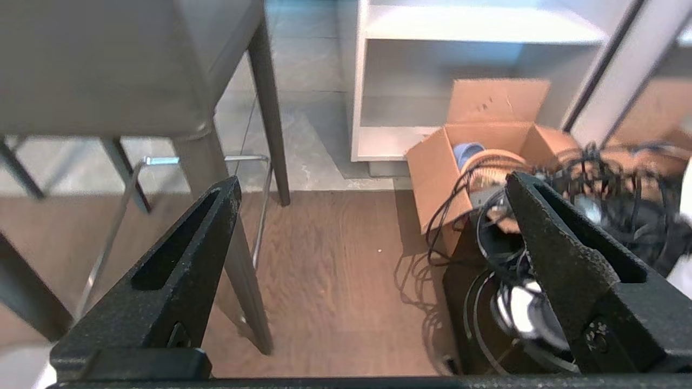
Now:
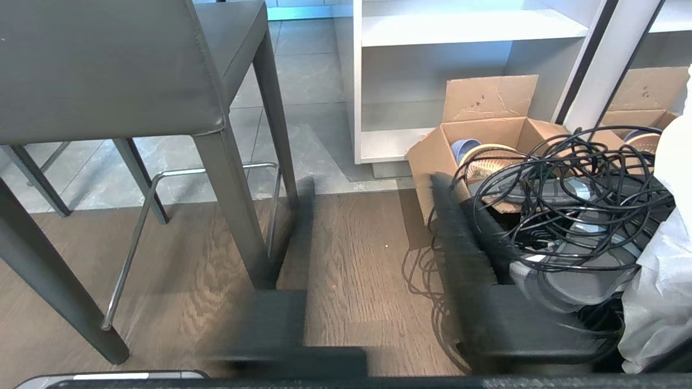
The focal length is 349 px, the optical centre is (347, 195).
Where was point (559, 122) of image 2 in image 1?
[567, 130]
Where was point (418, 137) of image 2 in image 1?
[419, 136]
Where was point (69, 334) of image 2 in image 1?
[36, 331]
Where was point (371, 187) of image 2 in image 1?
[366, 186]
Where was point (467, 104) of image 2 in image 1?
[473, 106]
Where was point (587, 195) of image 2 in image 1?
[597, 218]
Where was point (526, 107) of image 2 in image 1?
[534, 114]
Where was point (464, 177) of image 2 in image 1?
[466, 185]
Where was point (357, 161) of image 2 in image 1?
[353, 158]
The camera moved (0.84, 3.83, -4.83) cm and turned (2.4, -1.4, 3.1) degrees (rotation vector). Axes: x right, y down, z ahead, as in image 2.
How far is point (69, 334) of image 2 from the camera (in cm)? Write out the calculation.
Match in image 1: (36, 331)
Lens distortion: small
Without the rotation = (36, 331) rotated by (-2.4, 1.4, -3.1) degrees = (54, 362)
Parallax in y = 362 − 334 = 28 px
Pixels from centre = 362 − 195 = 167 px
Depth = (focal length × move down − pixels from centre × move ahead) / parallax = (349 × 3.83 − 167 × (-4.83)) / 28 = (1336.67 − (-806.61)) / 28 = 2143.28 / 28 = 76.5 cm
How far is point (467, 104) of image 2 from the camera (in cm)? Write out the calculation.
Match in image 1: (473, 106)
Lens distortion: small
Without the rotation = (473, 106) rotated by (-2.4, 1.4, -3.1) degrees = (477, 114)
Parallax in x = 477 − 467 = 10 px
Pixels from centre = 477 − 347 = 130 px
Depth = (focal length × move right − pixels from centre × move ahead) / parallax = (349 × 0.84 − 130 × (-4.83)) / 10 = (293.16 − (-627.9)) / 10 = 921.06 / 10 = 92.1 cm
